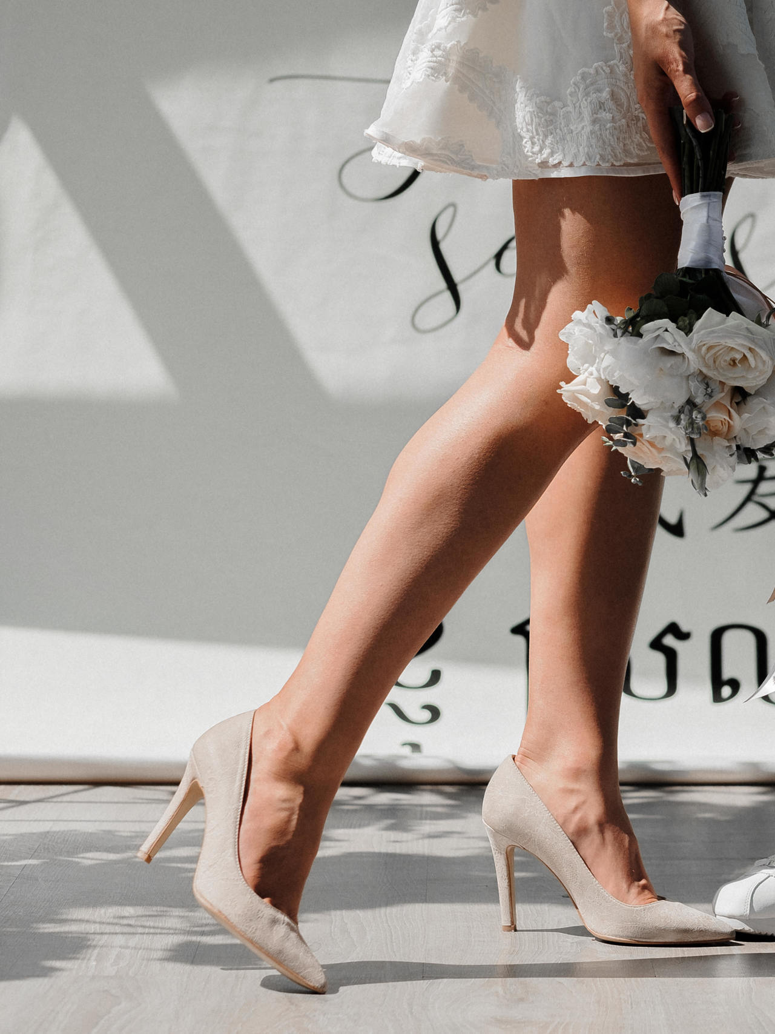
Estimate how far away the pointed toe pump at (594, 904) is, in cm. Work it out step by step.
Opposite edges: (502, 762), (729, 940)
Real span ≈ 28.0 cm
Apparent span = √((729 − 502)² + (940 − 762)²) = 288 px
Focal length ≈ 3620 px
Distance = focal length × real span ÷ apparent span = 3620 × 28.0 ÷ 288 = 351.9 cm
